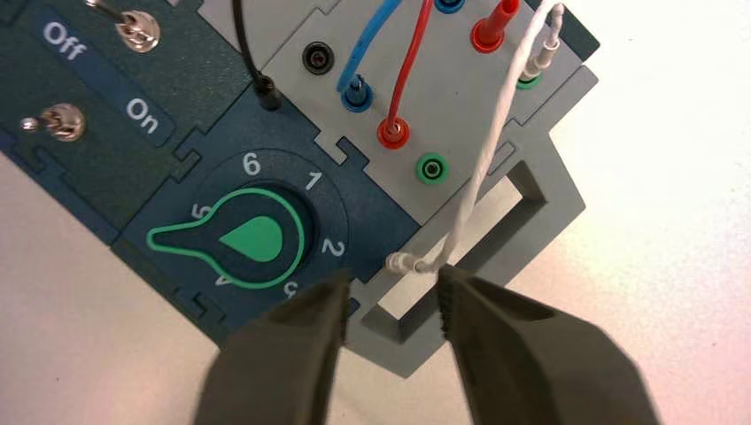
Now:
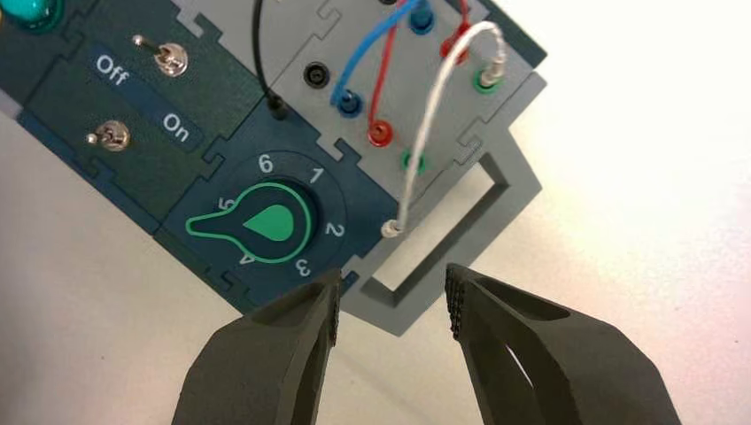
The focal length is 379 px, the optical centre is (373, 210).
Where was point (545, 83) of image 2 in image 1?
[595, 80]
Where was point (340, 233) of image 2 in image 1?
[339, 252]
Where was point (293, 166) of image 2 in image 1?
[285, 168]
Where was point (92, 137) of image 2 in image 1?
[30, 122]
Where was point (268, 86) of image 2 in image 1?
[258, 69]
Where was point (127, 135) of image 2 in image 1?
[82, 123]
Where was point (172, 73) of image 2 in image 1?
[139, 47]
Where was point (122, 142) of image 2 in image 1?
[74, 130]
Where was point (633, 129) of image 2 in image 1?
[674, 141]
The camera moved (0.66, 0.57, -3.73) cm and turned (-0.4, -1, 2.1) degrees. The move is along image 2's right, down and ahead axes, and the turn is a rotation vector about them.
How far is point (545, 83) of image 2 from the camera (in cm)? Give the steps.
In image 1: (595, 80)
Lens distortion: small
With the camera's turn undone = (595, 80) rotated by (0.4, 1, -2.1) degrees = (599, 67)
Shift in x = 599 − 545 = 54 px
Pixels from centre = 599 − 373 = 226 px
Depth = (focal length × move right − pixels from centre × move ahead) / shift = (379 × 0.66 − 226 × (-3.73)) / 54 = (250.14 − (-842.98)) / 54 = 1093.12 / 54 = 20.2 cm
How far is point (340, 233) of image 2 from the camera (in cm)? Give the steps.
In image 1: (339, 252)
Lens distortion: small
With the camera's turn undone = (339, 252) rotated by (0.4, 1, -2.1) degrees = (347, 250)
Shift in y = 250 − 233 = 17 px
Pixels from centre = 250 − 210 = 40 px
Depth = (focal length × move down − pixels from centre × move ahead) / shift = (379 × 0.57 − 40 × (-3.73)) / 17 = (216.03 − (-149.2)) / 17 = 365.23 / 17 = 21.5 cm
